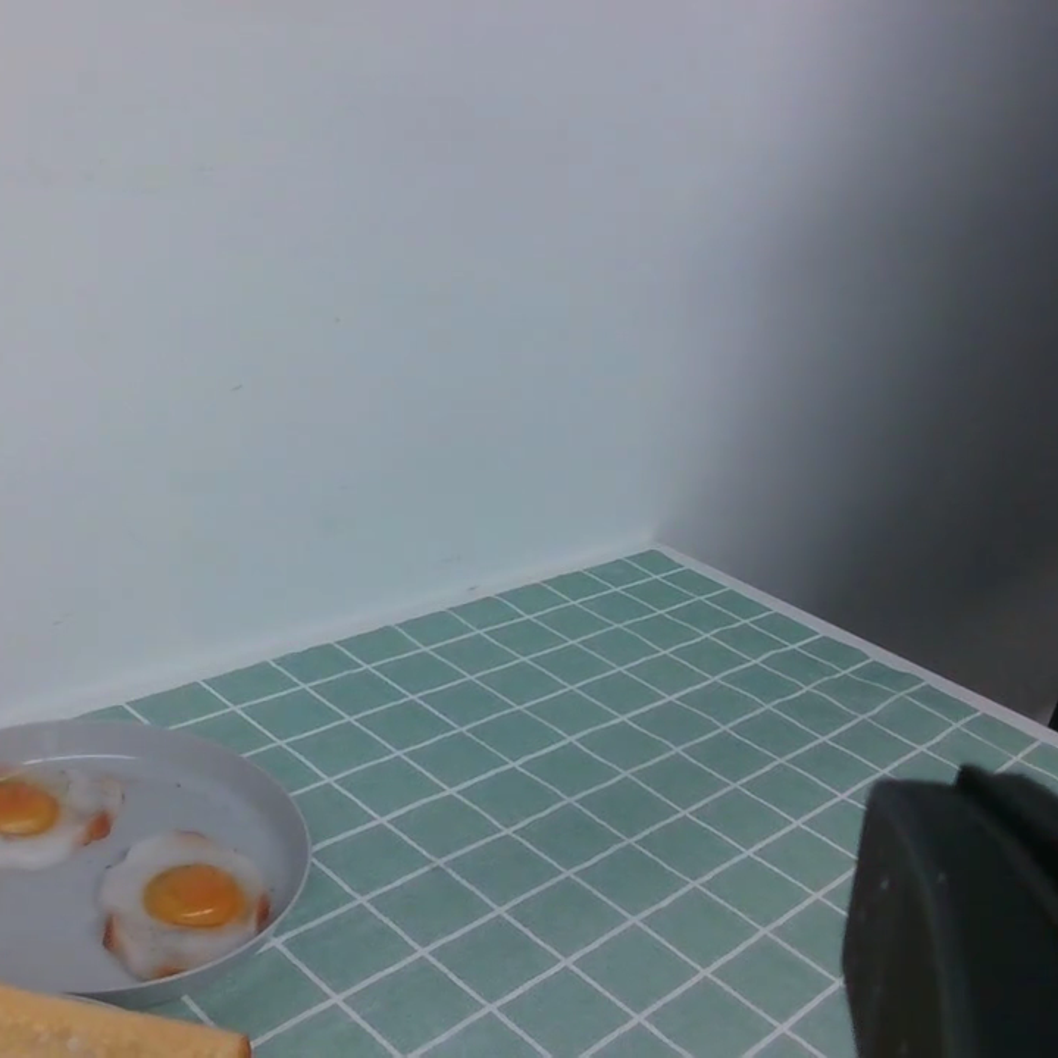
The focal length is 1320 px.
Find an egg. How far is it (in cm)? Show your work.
Pixel: (182, 891)
Edges: (106, 925), (259, 871)
Span in pixels = √((259 − 106)² + (925 − 871)²) = 162 px
True span ≈ 6.8 cm
Distance from the camera = focal length × true span / span in pixels = 1320 × 6.8 / 162 = 55.4 cm
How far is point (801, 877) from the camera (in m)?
0.66
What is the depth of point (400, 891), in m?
0.60
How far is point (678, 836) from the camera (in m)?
0.68
